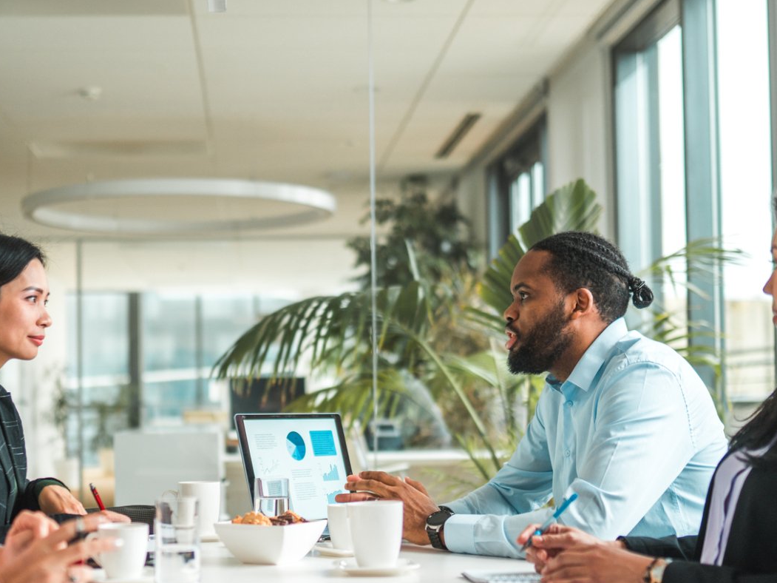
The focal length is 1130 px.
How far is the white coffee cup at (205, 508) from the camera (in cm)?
221.7
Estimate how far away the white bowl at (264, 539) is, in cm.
189.2
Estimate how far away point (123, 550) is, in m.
1.66
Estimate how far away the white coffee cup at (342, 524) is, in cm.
198.7
